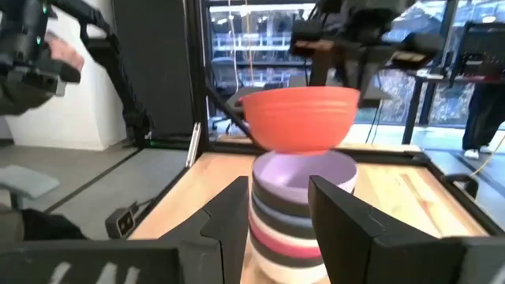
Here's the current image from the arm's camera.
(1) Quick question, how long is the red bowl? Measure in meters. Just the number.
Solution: 0.114
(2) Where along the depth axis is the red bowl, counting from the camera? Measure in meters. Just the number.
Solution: 0.253
